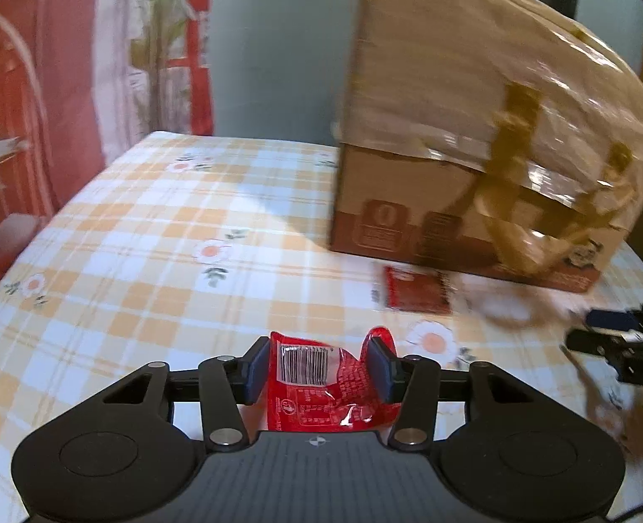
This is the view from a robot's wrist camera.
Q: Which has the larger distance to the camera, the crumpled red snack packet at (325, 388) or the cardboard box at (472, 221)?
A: cardboard box
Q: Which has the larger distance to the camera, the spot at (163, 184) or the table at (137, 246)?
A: spot at (163, 184)
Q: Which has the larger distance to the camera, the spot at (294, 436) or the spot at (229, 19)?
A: spot at (229, 19)
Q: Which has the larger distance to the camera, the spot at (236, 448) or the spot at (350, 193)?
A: spot at (350, 193)
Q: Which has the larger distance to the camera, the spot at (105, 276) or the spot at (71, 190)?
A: spot at (71, 190)
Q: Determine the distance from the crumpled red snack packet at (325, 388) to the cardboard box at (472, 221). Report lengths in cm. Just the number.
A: 16.4
